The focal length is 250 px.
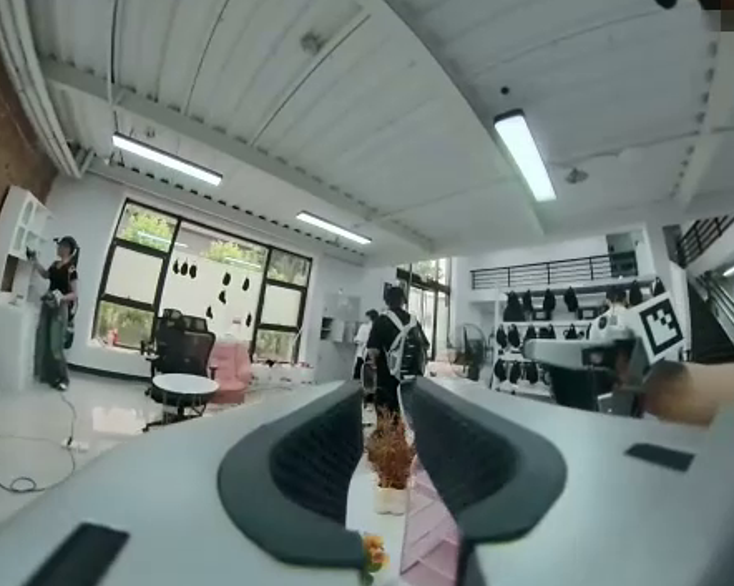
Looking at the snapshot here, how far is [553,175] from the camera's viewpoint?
200.1 cm

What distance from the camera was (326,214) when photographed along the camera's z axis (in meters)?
3.79

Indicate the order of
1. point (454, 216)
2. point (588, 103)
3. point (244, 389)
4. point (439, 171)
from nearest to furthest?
point (588, 103), point (439, 171), point (244, 389), point (454, 216)

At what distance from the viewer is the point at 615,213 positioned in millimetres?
2313

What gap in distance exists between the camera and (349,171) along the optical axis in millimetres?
2565

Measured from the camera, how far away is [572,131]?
4.619ft

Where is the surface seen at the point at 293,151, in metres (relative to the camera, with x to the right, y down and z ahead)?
(-0.785, -1.434, 2.292)

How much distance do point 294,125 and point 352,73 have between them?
787 mm

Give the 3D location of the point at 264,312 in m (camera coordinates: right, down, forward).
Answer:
(-1.919, 0.395, 4.592)

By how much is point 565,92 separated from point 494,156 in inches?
31.13

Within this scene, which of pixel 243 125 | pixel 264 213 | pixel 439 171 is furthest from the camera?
pixel 264 213

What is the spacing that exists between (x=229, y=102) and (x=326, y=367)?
4210mm

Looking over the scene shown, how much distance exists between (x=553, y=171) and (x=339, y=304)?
4.08m

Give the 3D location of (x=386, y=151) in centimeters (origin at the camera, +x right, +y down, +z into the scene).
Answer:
(16.9, -134.9, 215.3)

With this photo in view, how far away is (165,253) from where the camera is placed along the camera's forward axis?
11.155 feet

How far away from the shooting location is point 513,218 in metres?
3.03

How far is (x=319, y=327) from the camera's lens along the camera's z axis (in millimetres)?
4644

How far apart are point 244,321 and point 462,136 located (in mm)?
4354

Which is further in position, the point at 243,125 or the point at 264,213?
the point at 264,213

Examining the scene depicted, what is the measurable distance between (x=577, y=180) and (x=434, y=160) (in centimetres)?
132.4

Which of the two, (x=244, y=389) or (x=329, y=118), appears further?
(x=244, y=389)

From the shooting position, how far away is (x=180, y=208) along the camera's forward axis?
136.57 inches
